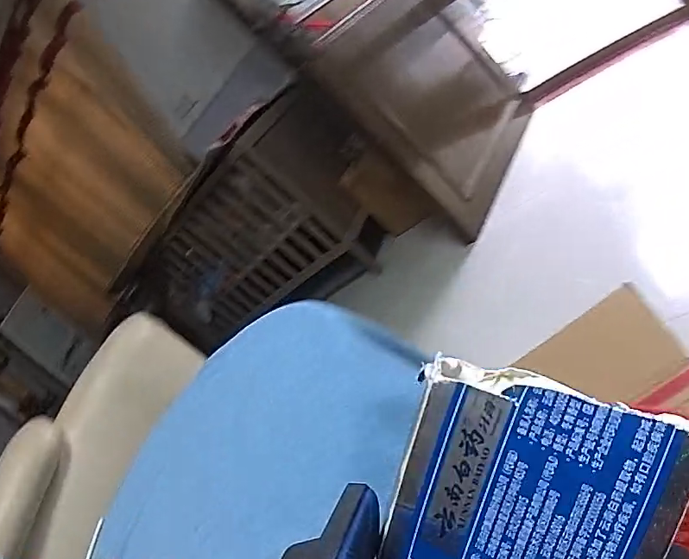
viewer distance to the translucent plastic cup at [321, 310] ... not visible
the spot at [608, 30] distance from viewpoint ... 2.12 metres
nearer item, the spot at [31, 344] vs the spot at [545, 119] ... the spot at [545, 119]
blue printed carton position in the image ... [534, 558]
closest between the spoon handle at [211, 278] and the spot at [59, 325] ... spoon handle not found
